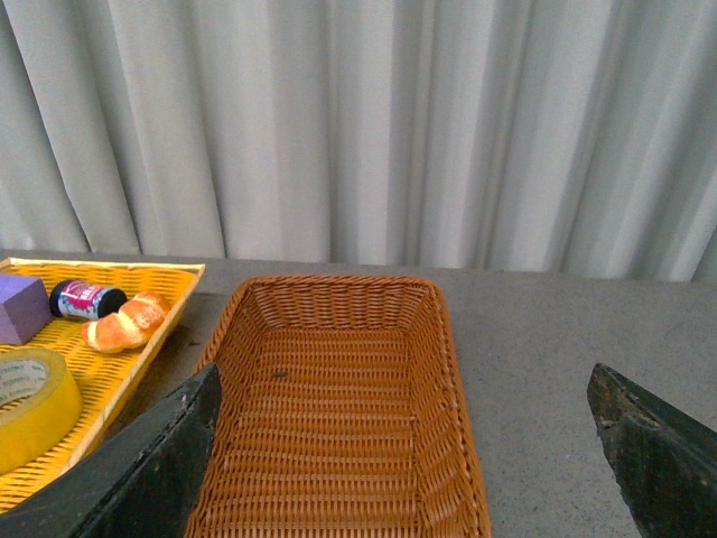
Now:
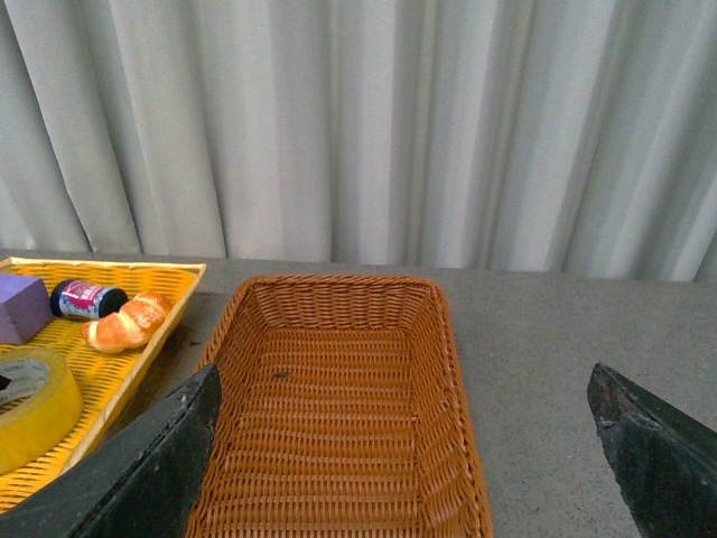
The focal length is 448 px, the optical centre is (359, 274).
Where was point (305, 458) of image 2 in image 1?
[304, 458]
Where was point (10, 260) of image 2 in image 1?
[9, 261]
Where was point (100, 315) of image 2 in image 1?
[99, 315]
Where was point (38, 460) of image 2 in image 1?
[38, 460]
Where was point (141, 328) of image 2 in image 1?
[140, 329]
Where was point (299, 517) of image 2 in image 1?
[298, 516]
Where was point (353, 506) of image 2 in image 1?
[352, 505]
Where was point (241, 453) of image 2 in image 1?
[240, 452]
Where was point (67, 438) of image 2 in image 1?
[67, 438]
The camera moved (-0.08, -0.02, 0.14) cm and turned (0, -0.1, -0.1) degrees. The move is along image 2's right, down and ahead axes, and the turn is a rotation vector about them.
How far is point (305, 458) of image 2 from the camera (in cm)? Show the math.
Same point in image 1: (304, 458)
Lens distortion: small
Corrected for the turn = (304, 458) rotated by (0, 0.1, 0.1) degrees = (304, 458)
Shift in x = 304 - 305 = -1 px, too small to triangulate
Estimated depth ~ 38.4 cm
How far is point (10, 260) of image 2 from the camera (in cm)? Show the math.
Same point in image 1: (9, 261)
Lens distortion: small
Corrected for the turn = (9, 261) rotated by (0, 0.1, 0.1) degrees = (10, 260)
Shift in x = 10 - 10 = 0 px, too small to triangulate
Estimated depth ~ 59.8 cm
